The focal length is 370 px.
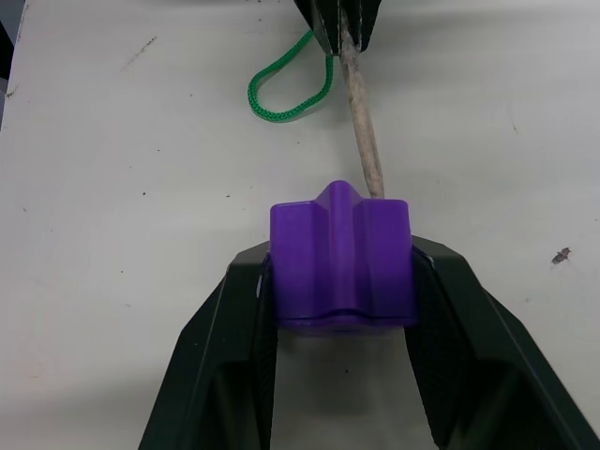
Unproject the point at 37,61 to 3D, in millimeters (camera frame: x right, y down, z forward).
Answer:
(-91, -56, 125)

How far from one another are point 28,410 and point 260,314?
6.2 centimetres

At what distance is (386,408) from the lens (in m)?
0.09

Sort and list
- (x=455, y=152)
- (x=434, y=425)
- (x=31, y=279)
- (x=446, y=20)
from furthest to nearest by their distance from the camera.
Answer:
1. (x=446, y=20)
2. (x=455, y=152)
3. (x=31, y=279)
4. (x=434, y=425)

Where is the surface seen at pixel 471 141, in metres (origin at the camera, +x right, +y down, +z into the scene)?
(0.055, -0.026, 0.118)

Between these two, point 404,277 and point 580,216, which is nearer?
point 404,277

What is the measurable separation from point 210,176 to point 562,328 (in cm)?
10.4

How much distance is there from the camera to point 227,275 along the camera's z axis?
0.07m

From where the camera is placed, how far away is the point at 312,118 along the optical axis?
120 mm

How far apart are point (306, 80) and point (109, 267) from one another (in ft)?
0.28

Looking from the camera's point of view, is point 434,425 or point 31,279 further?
point 31,279

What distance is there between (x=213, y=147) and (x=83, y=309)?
5.8cm

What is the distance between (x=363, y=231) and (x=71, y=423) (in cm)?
7.8

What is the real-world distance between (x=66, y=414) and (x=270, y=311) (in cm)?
5.4

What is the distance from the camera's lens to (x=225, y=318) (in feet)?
0.21

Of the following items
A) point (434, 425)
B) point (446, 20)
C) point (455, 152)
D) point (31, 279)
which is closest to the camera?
point (434, 425)

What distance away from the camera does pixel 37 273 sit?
0.10m

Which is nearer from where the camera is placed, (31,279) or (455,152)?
(31,279)

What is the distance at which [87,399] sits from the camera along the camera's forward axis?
0.08 metres

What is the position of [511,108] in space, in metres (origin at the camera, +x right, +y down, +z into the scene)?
(0.073, -0.039, 0.126)

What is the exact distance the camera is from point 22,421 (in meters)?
0.08

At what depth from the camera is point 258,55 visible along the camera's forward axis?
13.1 centimetres

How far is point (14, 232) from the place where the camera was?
0.10 metres
